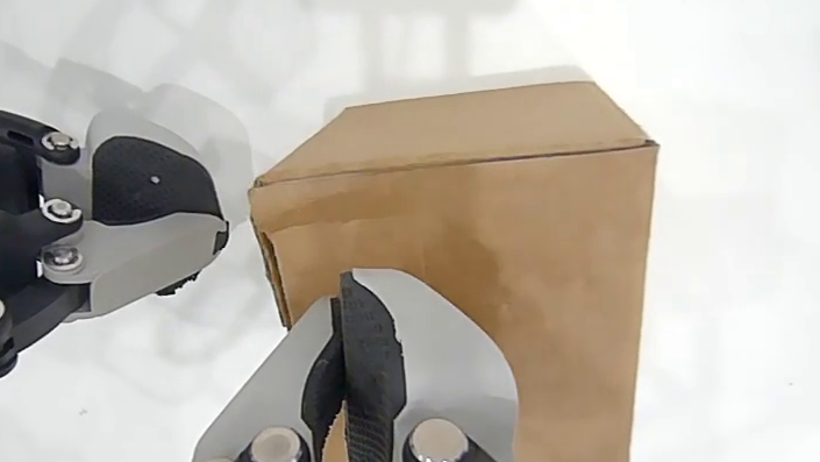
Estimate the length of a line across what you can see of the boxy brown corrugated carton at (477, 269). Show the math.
Physical size ≈ 8.0 cm
Edges: (262, 249), (643, 285)
Size in pixels = sqrt((643 - 262)^2 + (285 - 249)^2) = 383 px
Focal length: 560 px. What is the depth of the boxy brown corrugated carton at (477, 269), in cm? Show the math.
Distance from the camera = focal length * physical size / size in pixels = 560 * 8.0 / 383 = 11.7 cm
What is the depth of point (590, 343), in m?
0.12
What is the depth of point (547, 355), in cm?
12.1
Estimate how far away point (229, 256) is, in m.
0.22
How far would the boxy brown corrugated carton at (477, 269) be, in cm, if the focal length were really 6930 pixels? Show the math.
Distance from the camera = focal length * physical size / size in pixels = 6930 * 8.0 / 383 = 144.8 cm
